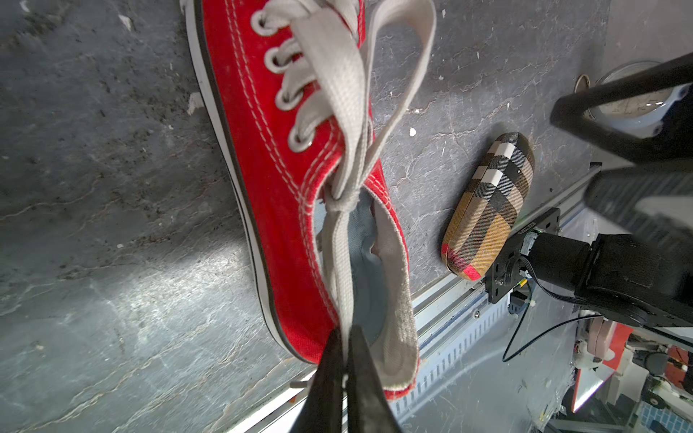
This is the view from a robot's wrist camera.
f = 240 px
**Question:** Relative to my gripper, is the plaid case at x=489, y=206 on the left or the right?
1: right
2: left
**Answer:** 1: right

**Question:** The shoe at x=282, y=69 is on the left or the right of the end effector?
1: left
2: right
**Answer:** 1: left

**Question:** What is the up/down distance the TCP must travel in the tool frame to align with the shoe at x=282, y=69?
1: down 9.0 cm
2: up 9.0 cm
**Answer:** 2: up 9.0 cm

